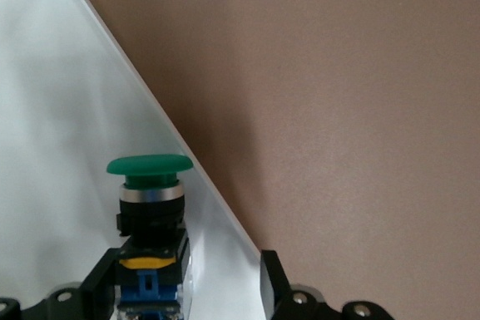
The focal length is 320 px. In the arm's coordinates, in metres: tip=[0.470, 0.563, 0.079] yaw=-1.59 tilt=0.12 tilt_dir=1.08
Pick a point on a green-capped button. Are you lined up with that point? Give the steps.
Green-capped button: at (149, 238)
Spot straight below the gripper: (194, 264)
Error right in the image ≈ -0.016 m
Error up in the image ≈ 0.021 m
Image right, in the arm's axes = (cos(yaw), sin(yaw)) = (cos(-1.59), sin(-1.59)) = (-0.019, -1.000)
Image up, in the arm's axes = (-sin(yaw), cos(yaw)) = (1.000, -0.019)
Move = error right * image right + error up * image up = -0.016 * (-0.019, -1.000) + 0.021 * (1.000, -0.019) = (0.021, 0.016) m
Target = tip + move = (0.470, 0.563) + (0.021, 0.016) = (0.491, 0.579) m
Length of the move = sqrt(0.021^2 + 0.016^2) = 0.026 m
Lined up (within 0.02 m)? 0.026 >= 0.02, so no
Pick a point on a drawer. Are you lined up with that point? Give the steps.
Drawer: at (30, 139)
Spot straight below the gripper: (194, 264)
Error right in the image ≈ -0.091 m
Error up in the image ≈ 0.064 m
Image right, in the arm's axes = (cos(yaw), sin(yaw)) = (cos(-1.59), sin(-1.59)) = (-0.019, -1.000)
Image up, in the arm's axes = (-sin(yaw), cos(yaw)) = (1.000, -0.019)
Move = error right * image right + error up * image up = -0.091 * (-0.019, -1.000) + 0.064 * (1.000, -0.019) = (0.066, 0.090) m
Target = tip + move = (0.470, 0.563) + (0.066, 0.090) = (0.536, 0.653) m
Length of the move = sqrt(0.066^2 + 0.090^2) = 0.112 m
Lined up (within 0.02 m)? 0.112 >= 0.02, so no
